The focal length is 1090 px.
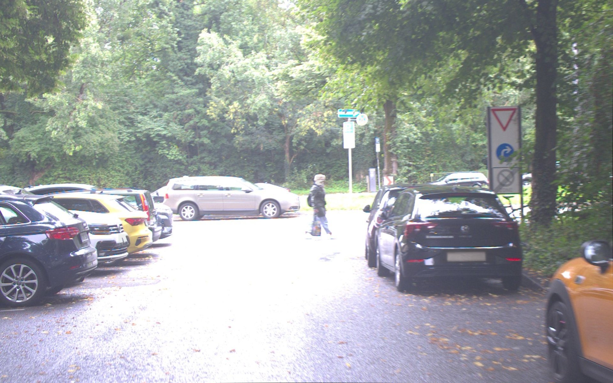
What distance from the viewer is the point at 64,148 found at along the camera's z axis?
235 feet

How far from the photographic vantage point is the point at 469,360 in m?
9.04

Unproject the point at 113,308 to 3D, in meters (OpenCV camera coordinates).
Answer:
(-2.25, 1.41, 12.90)

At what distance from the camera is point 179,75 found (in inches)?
3068

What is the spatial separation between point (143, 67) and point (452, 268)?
67.5 metres

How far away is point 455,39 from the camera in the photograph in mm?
22286

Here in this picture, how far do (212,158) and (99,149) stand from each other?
9027 mm

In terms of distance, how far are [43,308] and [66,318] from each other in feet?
4.71

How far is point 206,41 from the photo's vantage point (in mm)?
78240

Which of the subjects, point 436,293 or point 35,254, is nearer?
point 35,254

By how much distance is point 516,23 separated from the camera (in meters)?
21.0

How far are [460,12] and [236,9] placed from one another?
57.3 m

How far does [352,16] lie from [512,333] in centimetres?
1078

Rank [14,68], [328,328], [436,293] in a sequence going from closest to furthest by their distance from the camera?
[328,328], [436,293], [14,68]

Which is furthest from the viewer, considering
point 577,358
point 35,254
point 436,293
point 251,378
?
point 436,293

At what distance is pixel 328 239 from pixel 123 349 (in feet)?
57.0

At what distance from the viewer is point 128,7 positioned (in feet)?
221

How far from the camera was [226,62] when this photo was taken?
70.4 meters

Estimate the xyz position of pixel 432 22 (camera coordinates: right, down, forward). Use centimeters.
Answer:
(233, -299, 1994)

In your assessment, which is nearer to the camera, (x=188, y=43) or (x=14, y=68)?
(x=14, y=68)

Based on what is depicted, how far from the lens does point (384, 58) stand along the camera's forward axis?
2297cm

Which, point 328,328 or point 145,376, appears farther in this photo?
point 328,328

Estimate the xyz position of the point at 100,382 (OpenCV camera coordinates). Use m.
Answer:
(-1.51, 1.43, 8.10)
